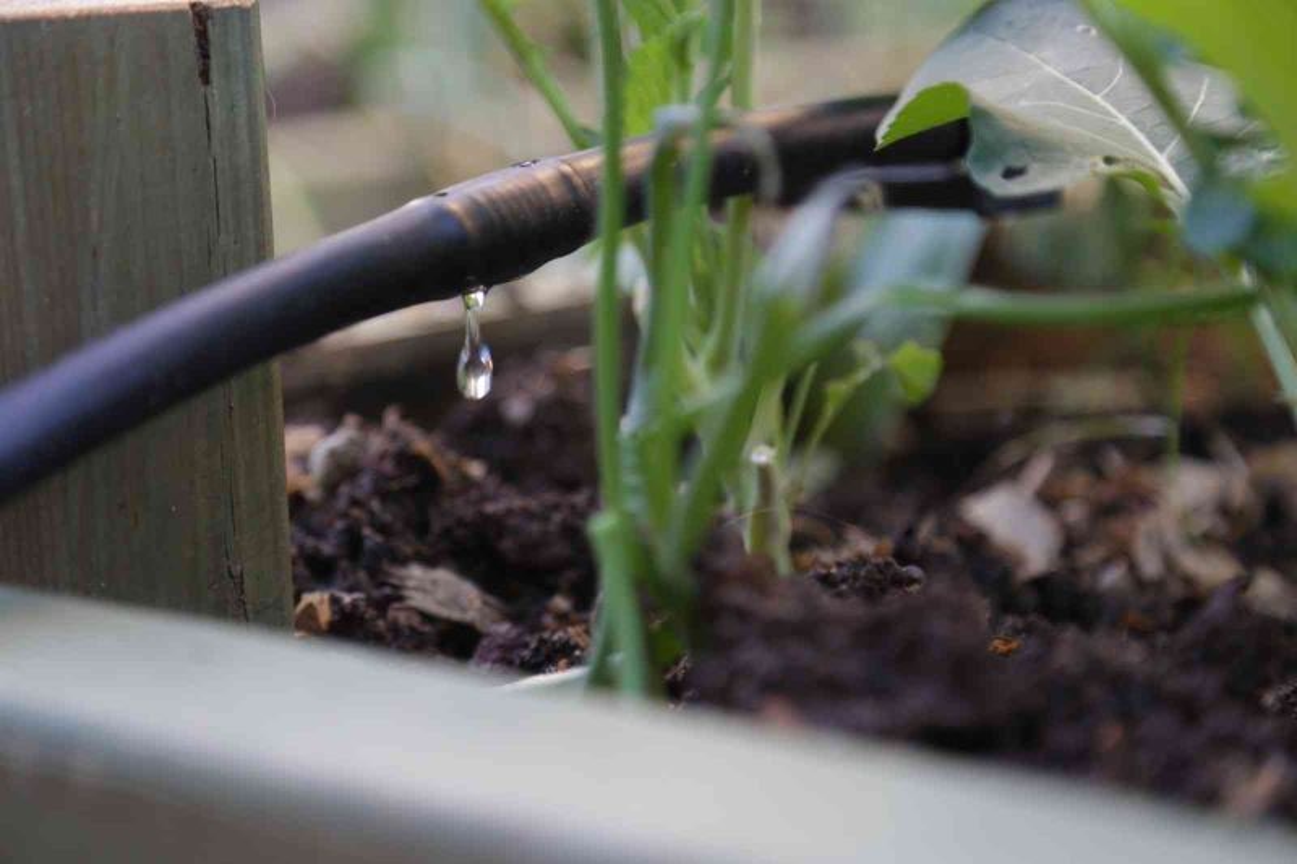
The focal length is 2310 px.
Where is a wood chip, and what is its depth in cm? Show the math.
Position in the image: (1017, 524)
Edge pixels: (991, 487), (1053, 568)
Apparent size = √((1053 - 991)² + (568 - 487)²) = 102 px
Real size ≈ 2.3 cm
Distance from the camera = focal length · real size / apparent size = 2310 · 2.3 / 102 = 52.1 cm
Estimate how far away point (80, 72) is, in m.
0.355
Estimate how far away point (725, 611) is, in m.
0.298
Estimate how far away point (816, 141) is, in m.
0.425
